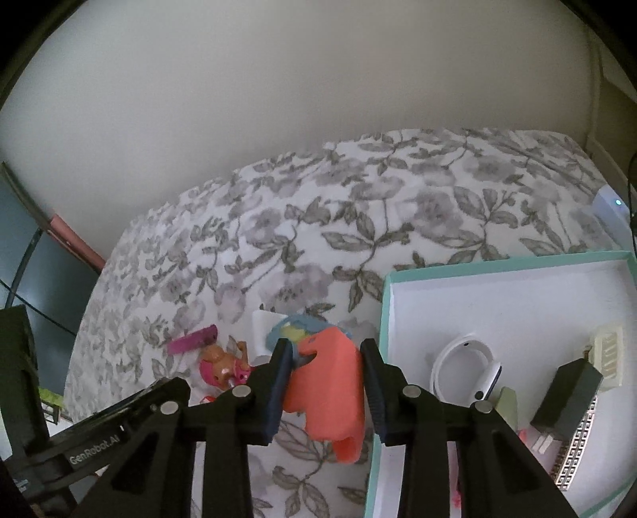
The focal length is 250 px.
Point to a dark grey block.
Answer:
(565, 398)

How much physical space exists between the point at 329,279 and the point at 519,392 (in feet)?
0.658

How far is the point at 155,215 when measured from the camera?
0.557 metres

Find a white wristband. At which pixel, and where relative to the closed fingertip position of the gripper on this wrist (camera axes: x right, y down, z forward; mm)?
[465,366], offset (105, 27, 24)

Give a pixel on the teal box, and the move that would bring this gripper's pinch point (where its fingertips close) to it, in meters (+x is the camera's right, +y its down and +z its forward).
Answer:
[384, 319], offset (0.043, -0.009, 0.042)

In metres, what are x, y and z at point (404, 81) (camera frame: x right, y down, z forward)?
(0.135, -0.330, 0.288)

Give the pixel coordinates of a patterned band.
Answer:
[577,450]

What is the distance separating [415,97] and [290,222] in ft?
1.009

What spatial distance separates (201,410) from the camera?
2.55 inches

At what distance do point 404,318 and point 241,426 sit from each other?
0.160 m

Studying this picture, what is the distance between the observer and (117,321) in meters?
0.371

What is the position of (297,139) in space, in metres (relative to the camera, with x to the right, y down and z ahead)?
(-0.050, -0.275, 0.420)

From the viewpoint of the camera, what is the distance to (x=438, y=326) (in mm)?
177

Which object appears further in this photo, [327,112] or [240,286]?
[327,112]

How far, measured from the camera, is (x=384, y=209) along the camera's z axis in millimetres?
259

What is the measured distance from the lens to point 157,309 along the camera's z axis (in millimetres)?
324

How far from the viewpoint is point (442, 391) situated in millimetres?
151

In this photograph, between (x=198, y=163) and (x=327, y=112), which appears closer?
(x=327, y=112)

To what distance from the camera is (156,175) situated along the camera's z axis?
53.2cm

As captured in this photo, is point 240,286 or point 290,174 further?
point 290,174

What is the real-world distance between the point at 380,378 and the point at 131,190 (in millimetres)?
885
